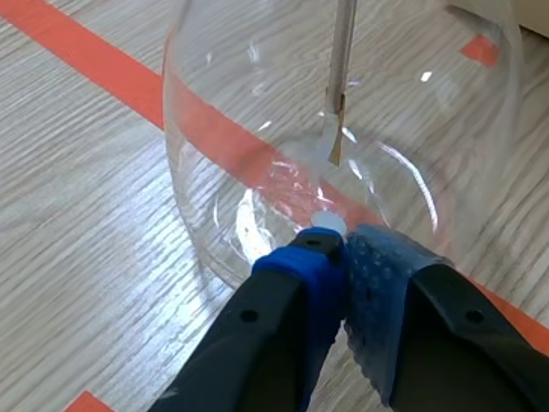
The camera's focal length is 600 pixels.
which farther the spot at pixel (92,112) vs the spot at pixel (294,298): The spot at pixel (92,112)
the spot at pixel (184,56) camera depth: 5.3 inches
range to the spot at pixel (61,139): 8.9 inches
